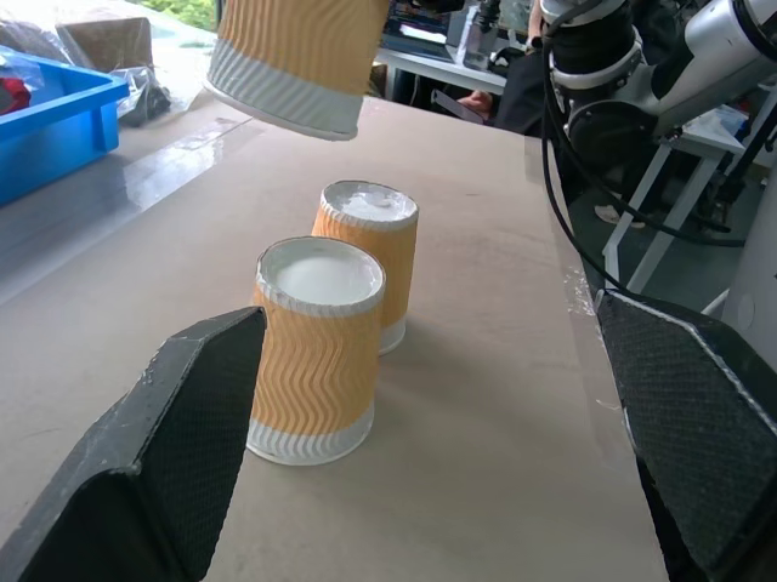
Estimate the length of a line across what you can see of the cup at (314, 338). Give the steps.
Actual size ≈ 10.4 cm
Endpoints: (304, 463), (323, 238)
Size in the image = √((323 - 304)² + (463 - 238)²) = 226 px
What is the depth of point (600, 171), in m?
0.412
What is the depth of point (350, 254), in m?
0.224
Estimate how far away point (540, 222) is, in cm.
49.3
